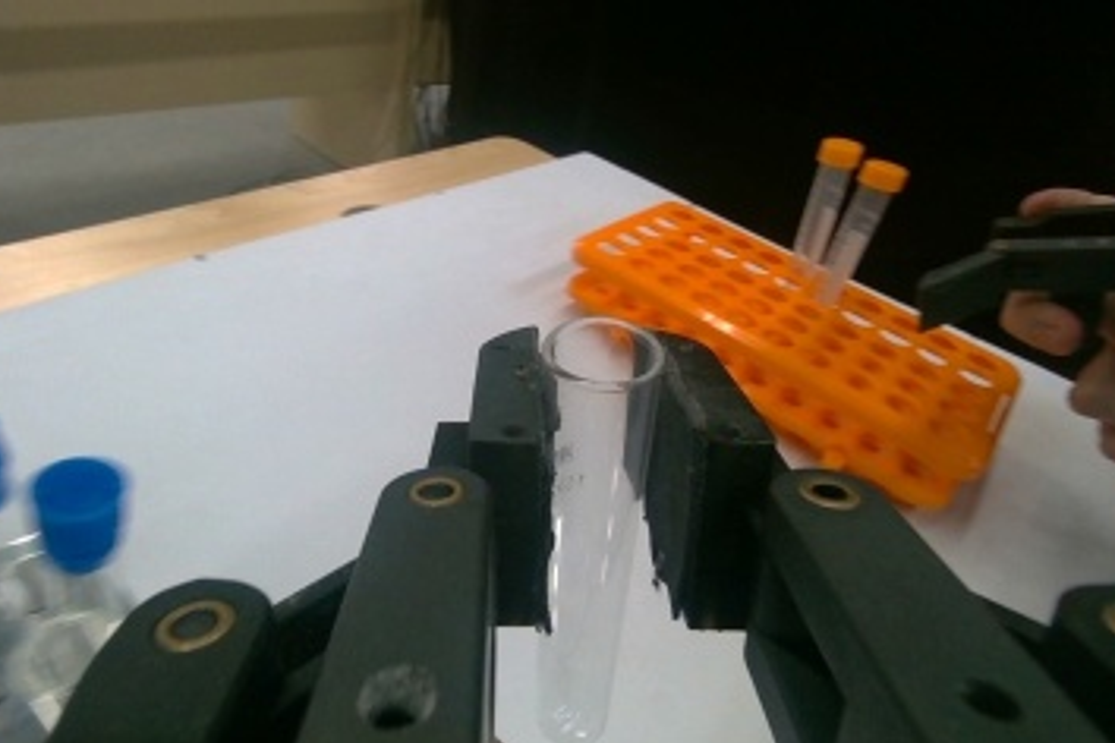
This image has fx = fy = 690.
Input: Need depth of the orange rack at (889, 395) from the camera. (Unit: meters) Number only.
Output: 0.34
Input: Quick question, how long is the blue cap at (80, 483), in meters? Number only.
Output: 0.02
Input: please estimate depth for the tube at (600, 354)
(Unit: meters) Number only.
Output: 0.10
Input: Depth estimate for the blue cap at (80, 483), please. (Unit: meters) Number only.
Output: 0.13
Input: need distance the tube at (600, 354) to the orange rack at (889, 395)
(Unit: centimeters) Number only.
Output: 30
